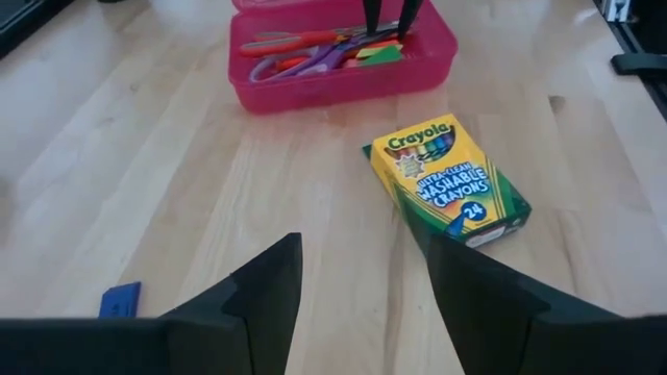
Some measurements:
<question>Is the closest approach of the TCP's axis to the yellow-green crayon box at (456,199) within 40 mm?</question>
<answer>no</answer>
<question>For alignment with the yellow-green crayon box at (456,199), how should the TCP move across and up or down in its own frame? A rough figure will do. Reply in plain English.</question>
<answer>In the end effector's frame, pointing the fingers straight at the yellow-green crayon box at (456,199) calls for a shift of 71 mm right and 28 mm down.</answer>
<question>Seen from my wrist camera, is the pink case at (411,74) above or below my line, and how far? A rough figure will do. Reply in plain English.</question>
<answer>In tool coordinates, the vertical delta from the gripper's pointing axis to the pink case is 50 mm up.</answer>
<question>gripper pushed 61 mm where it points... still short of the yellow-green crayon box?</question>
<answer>yes</answer>
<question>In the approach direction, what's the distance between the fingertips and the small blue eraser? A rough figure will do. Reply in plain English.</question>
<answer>The forward offset of the small blue eraser from the gripper's fingertips along the gripper's axis is 83 mm.</answer>
